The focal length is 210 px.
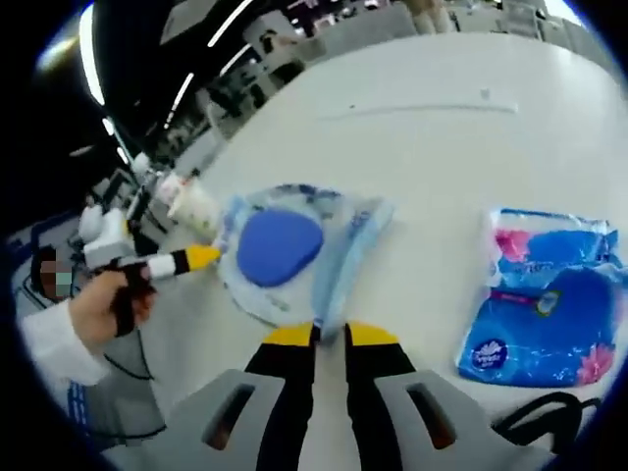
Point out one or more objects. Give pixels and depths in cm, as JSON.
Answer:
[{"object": "wipes pack", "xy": [285, 250], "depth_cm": 17.2}]

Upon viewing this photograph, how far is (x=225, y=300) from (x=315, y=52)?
298.0 centimetres

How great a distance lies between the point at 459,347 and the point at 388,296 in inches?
2.26

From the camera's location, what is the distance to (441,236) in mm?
124

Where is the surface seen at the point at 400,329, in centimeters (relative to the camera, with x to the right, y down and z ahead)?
(4.5, 5.9, 10.8)

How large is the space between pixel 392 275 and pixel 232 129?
485.5 cm

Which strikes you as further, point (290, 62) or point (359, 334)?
point (290, 62)

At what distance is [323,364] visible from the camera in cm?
11.7

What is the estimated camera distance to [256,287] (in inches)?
6.75

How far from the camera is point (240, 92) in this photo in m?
3.504

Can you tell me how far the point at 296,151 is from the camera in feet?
0.952

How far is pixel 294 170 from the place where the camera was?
0.860 ft

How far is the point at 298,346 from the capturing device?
0.083 metres

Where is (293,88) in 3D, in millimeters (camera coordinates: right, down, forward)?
(-109, -492, 601)

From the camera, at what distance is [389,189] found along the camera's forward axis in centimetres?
16.7

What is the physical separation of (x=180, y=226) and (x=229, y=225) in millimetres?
321

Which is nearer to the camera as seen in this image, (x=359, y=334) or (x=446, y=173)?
(x=359, y=334)

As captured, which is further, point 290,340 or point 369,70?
point 369,70
